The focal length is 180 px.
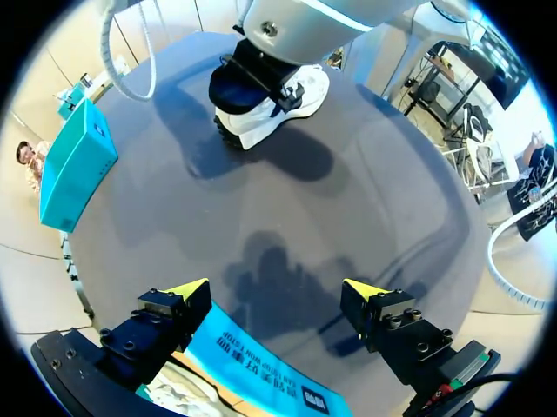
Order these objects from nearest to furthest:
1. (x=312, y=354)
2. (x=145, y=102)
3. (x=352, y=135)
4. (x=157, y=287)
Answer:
(x=312, y=354) → (x=157, y=287) → (x=352, y=135) → (x=145, y=102)

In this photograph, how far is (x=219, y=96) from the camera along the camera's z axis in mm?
172

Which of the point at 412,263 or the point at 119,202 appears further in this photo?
the point at 119,202

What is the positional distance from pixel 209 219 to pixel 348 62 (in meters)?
0.913

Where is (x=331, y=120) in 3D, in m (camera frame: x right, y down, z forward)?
(0.120, -0.205, 0.358)

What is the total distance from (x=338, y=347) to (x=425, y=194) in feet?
1.205

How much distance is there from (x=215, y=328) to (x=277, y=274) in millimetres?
128

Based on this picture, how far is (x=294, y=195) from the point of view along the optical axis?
31.3 centimetres

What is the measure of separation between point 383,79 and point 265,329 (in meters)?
0.975

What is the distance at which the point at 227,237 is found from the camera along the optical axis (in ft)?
0.966

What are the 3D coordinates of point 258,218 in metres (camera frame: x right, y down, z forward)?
(-0.030, 0.010, 0.303)

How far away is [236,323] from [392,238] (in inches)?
12.35

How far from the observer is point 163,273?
27.6cm

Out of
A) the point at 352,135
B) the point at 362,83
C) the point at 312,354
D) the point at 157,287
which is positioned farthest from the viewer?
the point at 362,83

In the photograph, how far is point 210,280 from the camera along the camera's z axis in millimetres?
276

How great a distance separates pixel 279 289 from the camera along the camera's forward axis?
10.77 inches

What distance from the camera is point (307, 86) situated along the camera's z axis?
309 millimetres

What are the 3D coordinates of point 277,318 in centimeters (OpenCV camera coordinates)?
(0.0, 17.0, 26.1)

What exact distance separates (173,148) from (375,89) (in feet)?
2.840

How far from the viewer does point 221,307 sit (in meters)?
0.264

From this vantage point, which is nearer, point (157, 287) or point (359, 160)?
point (157, 287)

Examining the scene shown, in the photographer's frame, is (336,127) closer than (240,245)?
No

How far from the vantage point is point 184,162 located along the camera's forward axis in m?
0.331
